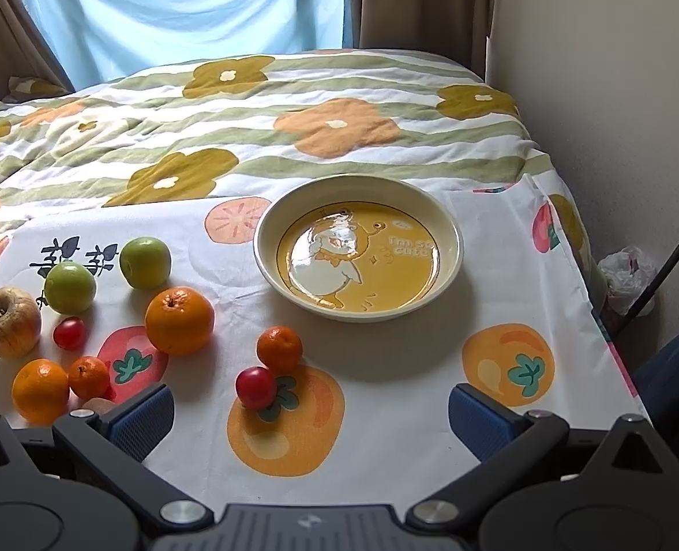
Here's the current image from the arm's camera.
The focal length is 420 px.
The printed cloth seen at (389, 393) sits 0.33 meters from the camera.
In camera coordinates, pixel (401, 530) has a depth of 0.05 meters.
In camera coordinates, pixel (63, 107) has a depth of 1.06 meters.
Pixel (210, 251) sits 0.44 meters from the camera.
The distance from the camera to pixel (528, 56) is 1.10 meters.
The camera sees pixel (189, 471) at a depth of 0.28 meters.
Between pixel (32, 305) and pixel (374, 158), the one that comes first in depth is pixel (32, 305).
